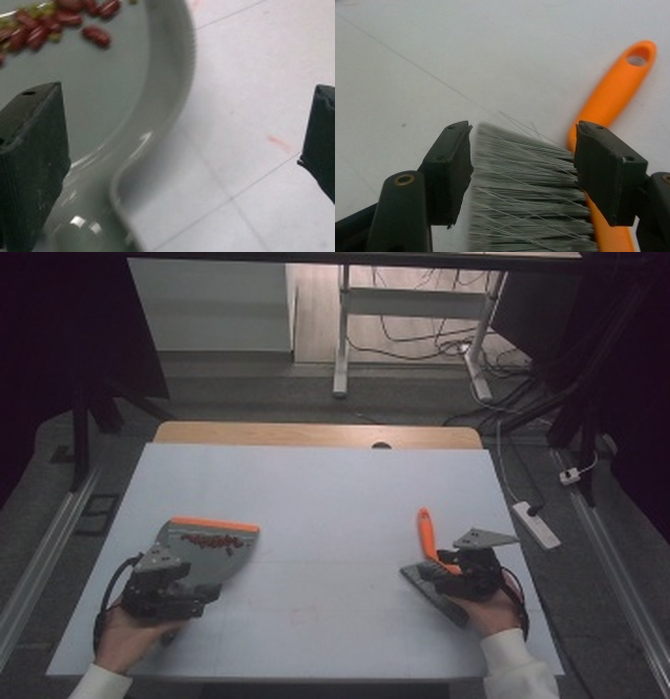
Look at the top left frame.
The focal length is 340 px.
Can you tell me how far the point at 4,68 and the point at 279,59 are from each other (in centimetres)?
15.2

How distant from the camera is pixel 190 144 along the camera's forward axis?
170mm

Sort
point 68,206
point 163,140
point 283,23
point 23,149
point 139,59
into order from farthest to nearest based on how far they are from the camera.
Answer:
1. point 283,23
2. point 139,59
3. point 163,140
4. point 68,206
5. point 23,149

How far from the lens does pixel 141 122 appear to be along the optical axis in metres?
0.17

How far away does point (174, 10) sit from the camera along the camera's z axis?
20.8 cm

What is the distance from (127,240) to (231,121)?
3.16 inches

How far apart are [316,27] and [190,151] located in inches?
4.80

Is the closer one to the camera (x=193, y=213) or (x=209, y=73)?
(x=193, y=213)

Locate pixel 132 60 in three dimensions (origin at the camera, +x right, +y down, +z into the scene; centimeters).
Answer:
(-1.9, -3.5, 18.9)

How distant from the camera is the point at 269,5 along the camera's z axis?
22.1 cm

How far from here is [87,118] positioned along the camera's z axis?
16.9 cm

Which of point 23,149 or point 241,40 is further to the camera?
point 241,40

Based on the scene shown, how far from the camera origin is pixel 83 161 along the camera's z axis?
158mm

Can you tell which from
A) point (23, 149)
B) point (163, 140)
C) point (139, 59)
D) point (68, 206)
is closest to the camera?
point (23, 149)

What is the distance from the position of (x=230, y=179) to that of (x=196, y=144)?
0.077 ft

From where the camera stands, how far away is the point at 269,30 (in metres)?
0.21

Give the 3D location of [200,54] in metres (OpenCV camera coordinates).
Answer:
(0.018, -0.040, 0.196)

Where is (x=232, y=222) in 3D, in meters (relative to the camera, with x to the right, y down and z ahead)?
(0.030, 0.044, 0.154)

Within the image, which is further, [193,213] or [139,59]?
[139,59]

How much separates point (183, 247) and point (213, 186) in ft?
0.11

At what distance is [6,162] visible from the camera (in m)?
0.07

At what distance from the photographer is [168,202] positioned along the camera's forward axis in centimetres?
15.5

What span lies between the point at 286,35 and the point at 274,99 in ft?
0.16
